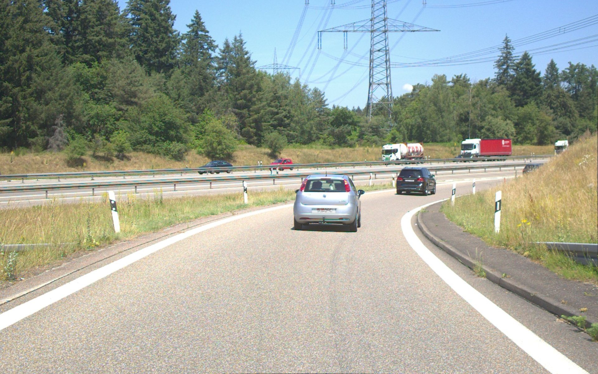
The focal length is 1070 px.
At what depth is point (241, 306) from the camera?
12311mm

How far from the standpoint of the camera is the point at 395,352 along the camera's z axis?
9475 mm

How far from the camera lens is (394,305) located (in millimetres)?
12640

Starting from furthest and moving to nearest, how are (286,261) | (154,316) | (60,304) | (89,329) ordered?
(286,261)
(60,304)
(154,316)
(89,329)

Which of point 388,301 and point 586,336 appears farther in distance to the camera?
point 388,301

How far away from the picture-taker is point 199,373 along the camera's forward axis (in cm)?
818

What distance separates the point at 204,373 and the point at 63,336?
7.20 ft

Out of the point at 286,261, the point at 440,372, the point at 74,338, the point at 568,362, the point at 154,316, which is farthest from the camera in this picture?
the point at 286,261

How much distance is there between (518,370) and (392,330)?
220 cm

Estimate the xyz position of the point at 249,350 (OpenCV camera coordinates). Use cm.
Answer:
(-42, 146, 943)

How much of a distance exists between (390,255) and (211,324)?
32.2ft

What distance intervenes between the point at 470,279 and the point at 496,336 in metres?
5.65

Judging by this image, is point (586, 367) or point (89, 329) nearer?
point (586, 367)

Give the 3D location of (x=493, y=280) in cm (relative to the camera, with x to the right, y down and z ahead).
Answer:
(294, 144, 1600)

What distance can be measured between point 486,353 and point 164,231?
1740 centimetres

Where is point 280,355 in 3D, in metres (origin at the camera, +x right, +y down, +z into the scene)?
(-0.14, 1.46, 9.13)

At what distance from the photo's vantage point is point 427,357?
9.13 metres

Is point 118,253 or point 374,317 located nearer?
point 374,317

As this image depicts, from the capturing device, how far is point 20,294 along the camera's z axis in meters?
13.0

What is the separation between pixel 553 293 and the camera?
1319cm

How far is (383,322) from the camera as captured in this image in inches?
443

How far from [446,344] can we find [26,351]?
3.79 m

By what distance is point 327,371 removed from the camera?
333 inches
